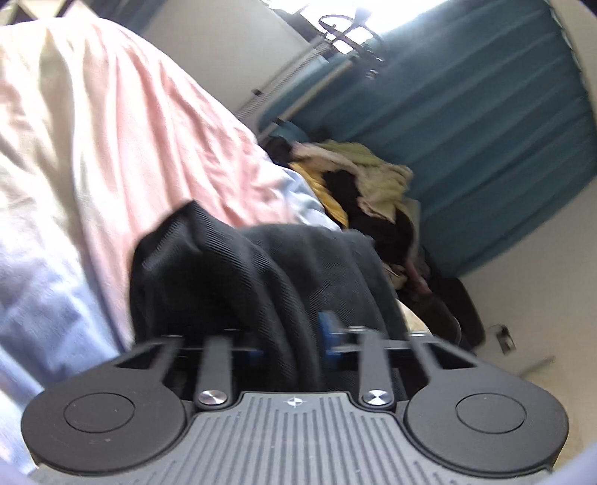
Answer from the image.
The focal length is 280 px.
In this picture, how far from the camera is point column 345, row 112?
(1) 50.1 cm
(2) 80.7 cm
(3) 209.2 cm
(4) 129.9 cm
4

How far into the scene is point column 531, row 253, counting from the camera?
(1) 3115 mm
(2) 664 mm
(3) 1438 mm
3

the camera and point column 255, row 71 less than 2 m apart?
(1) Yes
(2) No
1

